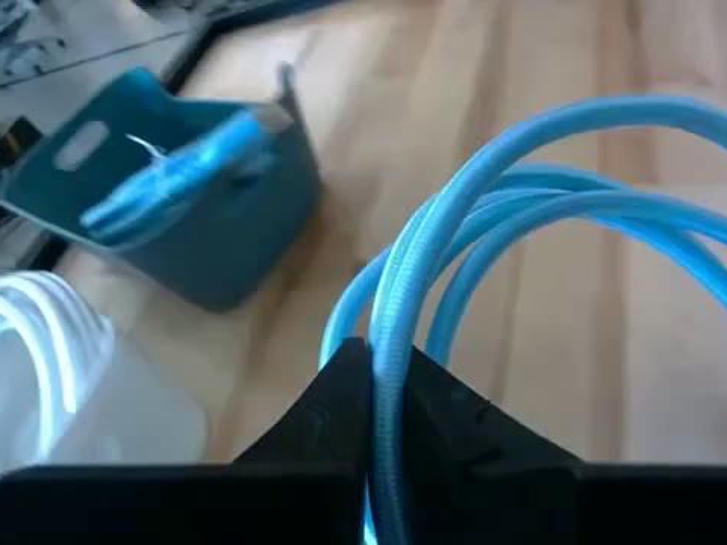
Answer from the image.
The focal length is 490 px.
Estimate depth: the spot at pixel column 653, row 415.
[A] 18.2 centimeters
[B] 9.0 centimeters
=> [A] 18.2 centimeters
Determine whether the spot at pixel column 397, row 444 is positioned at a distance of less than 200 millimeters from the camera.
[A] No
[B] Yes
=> [B] Yes
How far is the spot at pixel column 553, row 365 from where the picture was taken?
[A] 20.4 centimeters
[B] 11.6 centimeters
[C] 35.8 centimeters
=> [A] 20.4 centimeters
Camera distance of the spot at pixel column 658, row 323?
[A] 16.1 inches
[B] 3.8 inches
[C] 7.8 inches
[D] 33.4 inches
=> [C] 7.8 inches
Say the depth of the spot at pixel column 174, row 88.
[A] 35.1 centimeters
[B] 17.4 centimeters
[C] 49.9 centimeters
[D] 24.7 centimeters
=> [C] 49.9 centimeters
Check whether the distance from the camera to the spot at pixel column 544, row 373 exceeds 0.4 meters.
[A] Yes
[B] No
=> [B] No
